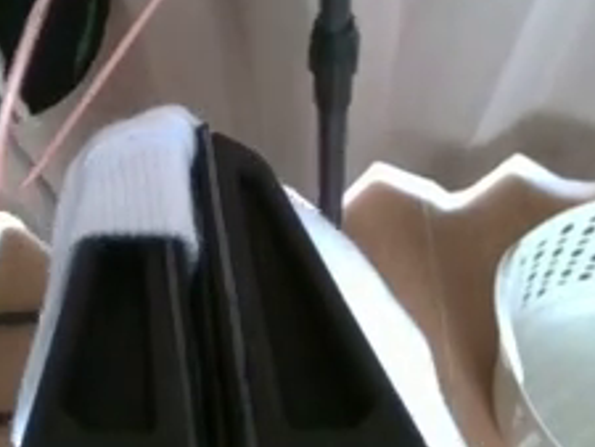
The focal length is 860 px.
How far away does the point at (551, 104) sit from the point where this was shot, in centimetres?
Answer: 120.0
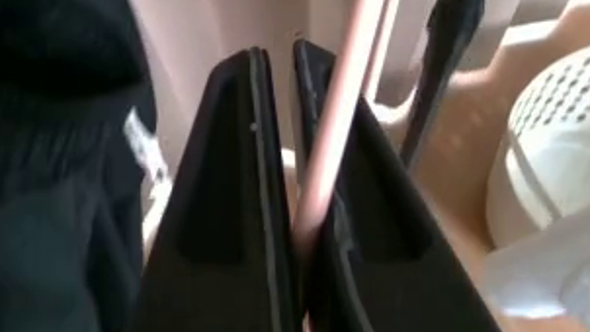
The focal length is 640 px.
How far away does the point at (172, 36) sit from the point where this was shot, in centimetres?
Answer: 76.2
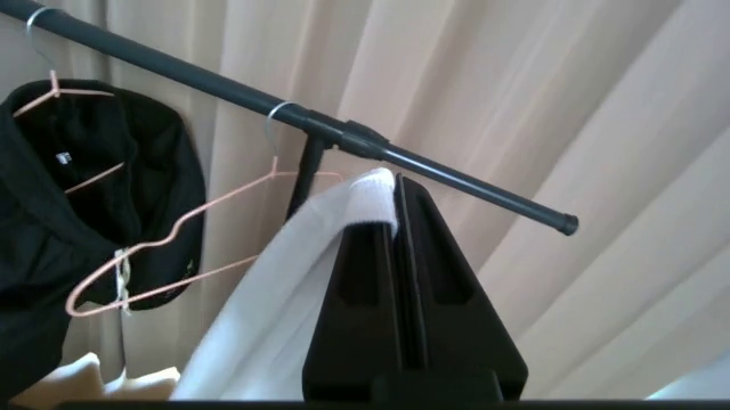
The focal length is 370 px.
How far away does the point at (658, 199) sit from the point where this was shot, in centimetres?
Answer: 61.8
